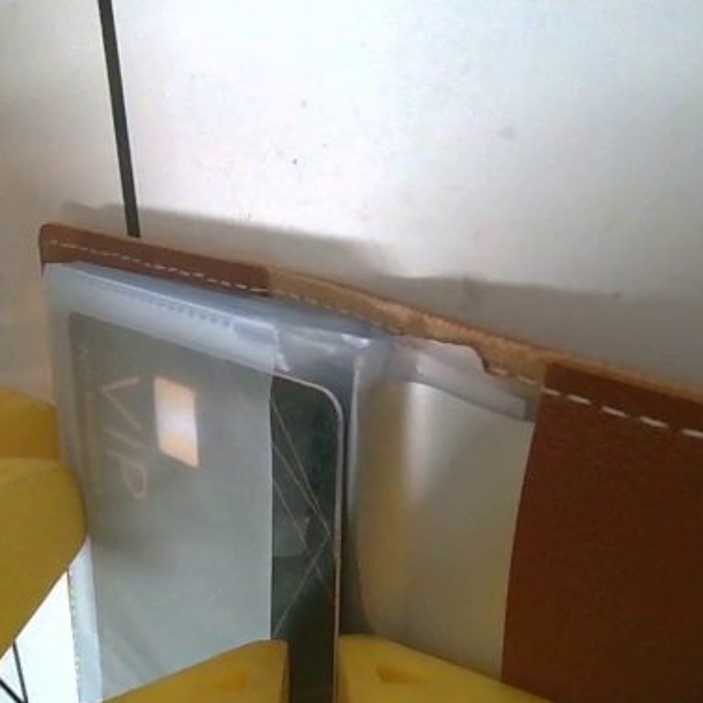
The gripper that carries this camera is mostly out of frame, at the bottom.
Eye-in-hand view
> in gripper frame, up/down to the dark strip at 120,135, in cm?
5.9 cm up
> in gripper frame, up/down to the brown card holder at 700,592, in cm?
3.2 cm up
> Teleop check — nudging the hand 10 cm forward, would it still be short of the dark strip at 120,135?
No
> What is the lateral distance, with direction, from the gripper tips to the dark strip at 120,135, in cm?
3.0 cm to the left
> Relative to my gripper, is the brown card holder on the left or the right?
Right
